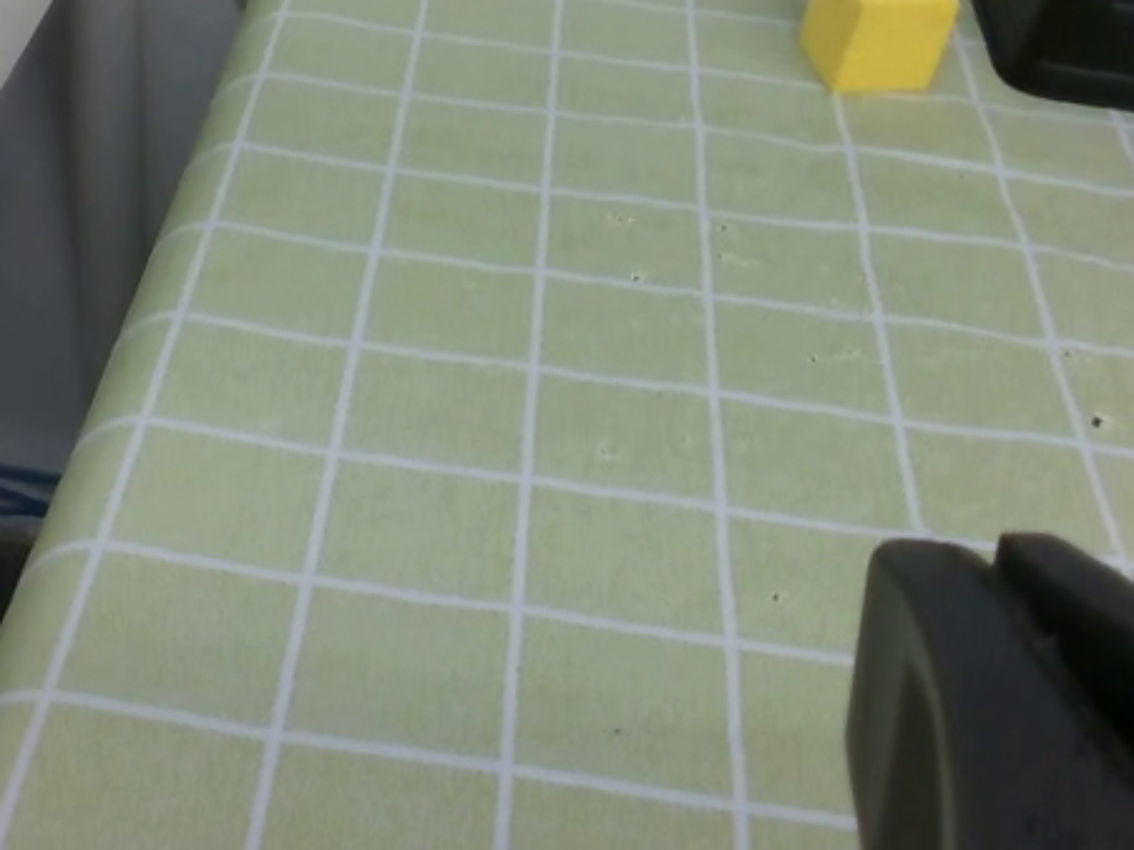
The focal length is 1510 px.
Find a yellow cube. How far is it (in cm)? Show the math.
Position in the image: (881, 21)
Edges: (803, 22), (956, 22)
Span in the image = 956 - 803 = 153 px
Actual span: about 5.3 cm
Distance = focal length * actual span / span in the image = 1510 * 5.3 / 153 = 52.3 cm
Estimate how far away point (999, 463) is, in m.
0.40
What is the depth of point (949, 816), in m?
0.08
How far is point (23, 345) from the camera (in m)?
1.23
